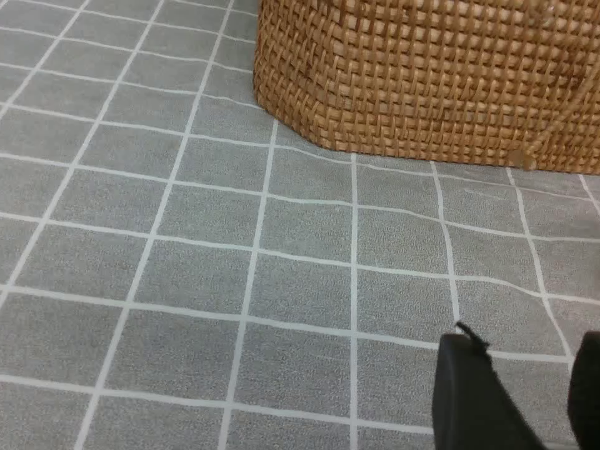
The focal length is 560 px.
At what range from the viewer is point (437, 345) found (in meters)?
0.244

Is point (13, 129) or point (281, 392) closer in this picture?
point (281, 392)

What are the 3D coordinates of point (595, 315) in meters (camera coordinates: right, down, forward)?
(0.142, 0.044, 0.271)

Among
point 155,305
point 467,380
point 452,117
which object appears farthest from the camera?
point 452,117

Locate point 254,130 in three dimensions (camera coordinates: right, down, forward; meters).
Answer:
(-0.027, -0.056, 0.335)

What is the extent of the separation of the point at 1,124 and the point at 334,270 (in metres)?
0.193

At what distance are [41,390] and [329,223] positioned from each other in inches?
5.90

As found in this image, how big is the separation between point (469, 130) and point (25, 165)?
0.238m

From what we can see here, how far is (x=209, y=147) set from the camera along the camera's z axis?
31.7cm

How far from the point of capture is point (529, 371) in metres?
0.241

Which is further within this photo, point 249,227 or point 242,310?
point 249,227

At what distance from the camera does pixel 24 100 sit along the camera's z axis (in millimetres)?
321

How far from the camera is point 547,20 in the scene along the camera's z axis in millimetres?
281

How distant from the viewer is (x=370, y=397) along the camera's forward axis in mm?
222

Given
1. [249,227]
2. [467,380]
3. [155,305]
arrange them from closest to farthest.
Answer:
[467,380], [155,305], [249,227]

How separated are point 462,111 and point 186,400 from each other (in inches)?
8.40

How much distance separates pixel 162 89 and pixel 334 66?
11.5 centimetres

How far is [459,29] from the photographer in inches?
11.16

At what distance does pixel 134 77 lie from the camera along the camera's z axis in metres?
0.354

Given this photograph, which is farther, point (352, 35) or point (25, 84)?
point (25, 84)

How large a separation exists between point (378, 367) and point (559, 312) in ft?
0.326

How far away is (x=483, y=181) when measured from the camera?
0.333 m

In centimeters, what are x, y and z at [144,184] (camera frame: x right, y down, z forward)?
(-7.9, -2.1, 28.9)
